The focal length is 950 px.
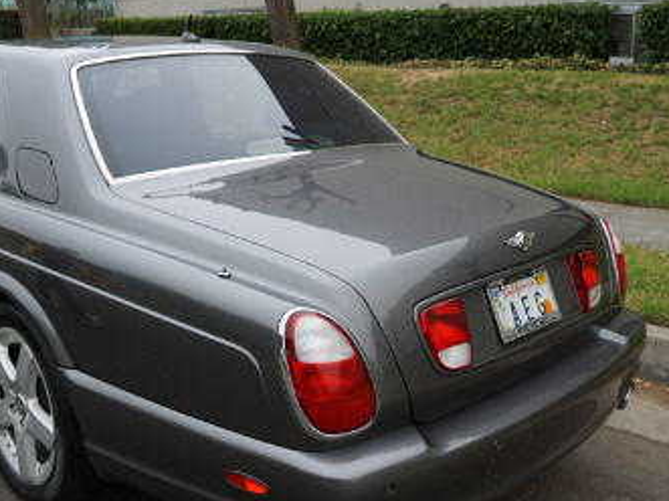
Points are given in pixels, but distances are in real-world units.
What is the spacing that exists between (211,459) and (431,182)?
1370 mm

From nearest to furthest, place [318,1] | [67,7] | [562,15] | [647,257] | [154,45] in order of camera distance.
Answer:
1. [154,45]
2. [647,257]
3. [562,15]
4. [318,1]
5. [67,7]

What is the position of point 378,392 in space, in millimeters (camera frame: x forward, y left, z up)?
(2530, -117, -380)

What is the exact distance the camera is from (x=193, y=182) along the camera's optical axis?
3.26 m

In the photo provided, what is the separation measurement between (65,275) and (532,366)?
4.99 ft

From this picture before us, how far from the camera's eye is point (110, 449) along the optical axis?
2.92 meters

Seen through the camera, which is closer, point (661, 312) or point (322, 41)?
point (661, 312)

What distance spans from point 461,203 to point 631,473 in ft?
4.63

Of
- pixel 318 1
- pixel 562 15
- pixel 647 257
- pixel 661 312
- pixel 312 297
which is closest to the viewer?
pixel 312 297

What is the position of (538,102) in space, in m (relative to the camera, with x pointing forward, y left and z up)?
(11.11, -2.29, 1.67)

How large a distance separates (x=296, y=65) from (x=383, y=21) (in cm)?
1223

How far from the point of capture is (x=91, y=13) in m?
31.2

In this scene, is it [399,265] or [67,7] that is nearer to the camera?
[399,265]

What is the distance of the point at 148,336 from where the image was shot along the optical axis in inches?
108

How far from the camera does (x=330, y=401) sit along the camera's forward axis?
8.10 ft

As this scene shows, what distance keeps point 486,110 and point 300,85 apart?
7.42 m

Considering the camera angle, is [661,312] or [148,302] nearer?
[148,302]

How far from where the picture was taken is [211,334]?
2.58 meters

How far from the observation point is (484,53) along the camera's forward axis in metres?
15.1

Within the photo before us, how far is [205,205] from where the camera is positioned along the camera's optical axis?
9.95 ft

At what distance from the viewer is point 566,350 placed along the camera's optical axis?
126 inches

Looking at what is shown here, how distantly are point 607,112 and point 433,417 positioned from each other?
8.40 m

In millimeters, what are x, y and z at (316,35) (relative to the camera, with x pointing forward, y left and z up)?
(16935, 340, 3779)
